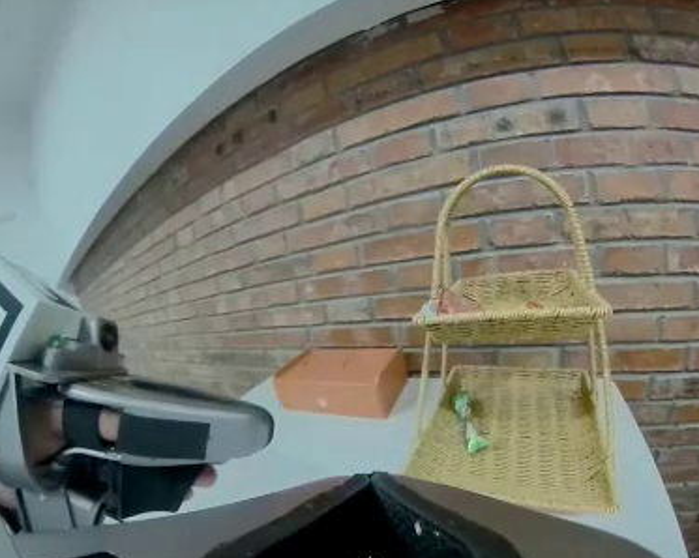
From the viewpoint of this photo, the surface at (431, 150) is 47.4 cm away.
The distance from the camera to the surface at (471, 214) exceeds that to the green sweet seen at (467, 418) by 12.2 cm.
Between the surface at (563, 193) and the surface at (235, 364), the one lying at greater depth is the surface at (235, 364).
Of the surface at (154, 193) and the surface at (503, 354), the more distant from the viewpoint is the surface at (154, 193).
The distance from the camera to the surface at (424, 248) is 51.0 cm.
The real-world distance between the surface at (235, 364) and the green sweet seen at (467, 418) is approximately 76.8 cm.
